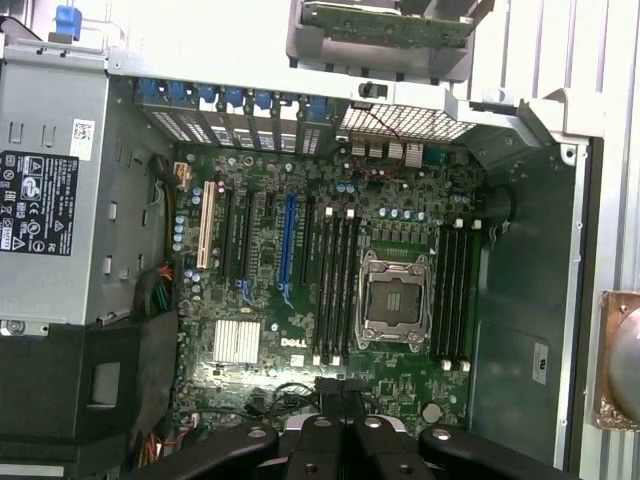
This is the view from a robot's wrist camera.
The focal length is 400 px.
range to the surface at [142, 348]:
28.8 centimeters
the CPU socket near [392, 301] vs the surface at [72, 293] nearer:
the surface at [72, 293]
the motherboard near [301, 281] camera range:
40.4 centimeters
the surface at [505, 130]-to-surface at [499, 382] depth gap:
7.2 centimeters
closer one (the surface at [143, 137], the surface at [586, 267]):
the surface at [586, 267]
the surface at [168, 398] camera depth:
36.6 centimeters
